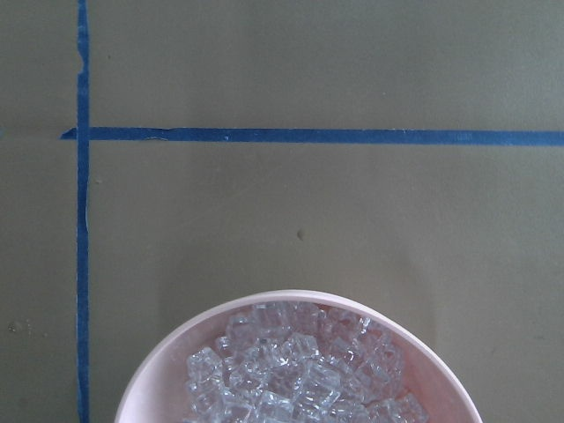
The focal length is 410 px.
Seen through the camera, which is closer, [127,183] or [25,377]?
[127,183]

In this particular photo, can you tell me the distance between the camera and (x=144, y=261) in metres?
0.317

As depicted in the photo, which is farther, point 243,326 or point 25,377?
point 25,377

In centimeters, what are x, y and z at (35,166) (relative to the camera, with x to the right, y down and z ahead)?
(-19.6, -3.5, 32.2)

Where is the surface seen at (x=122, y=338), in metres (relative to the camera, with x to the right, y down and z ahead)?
(-0.128, 0.102, 0.323)

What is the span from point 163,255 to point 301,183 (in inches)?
4.73

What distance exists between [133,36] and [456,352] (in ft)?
1.094

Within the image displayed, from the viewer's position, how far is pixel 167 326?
0.318 meters

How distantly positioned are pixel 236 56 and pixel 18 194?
205 millimetres

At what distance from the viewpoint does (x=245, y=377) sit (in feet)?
0.883

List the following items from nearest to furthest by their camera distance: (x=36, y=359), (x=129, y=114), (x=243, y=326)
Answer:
(x=243, y=326) < (x=129, y=114) < (x=36, y=359)

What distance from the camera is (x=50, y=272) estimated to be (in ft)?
1.071

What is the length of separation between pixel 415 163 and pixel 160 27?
212 millimetres

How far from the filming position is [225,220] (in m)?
0.308

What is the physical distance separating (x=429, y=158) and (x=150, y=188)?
0.208m

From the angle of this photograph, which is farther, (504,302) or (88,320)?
(88,320)

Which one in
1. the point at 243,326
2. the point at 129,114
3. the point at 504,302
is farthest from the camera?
the point at 129,114

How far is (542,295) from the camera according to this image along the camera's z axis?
0.938ft

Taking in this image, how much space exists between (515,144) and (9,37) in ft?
1.272

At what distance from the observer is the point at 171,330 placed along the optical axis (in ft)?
1.045

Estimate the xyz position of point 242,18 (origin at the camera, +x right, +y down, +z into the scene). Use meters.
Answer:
(-0.029, -0.139, 0.296)

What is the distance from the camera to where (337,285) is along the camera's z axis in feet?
0.988

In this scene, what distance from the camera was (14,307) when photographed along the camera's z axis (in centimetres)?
33.2
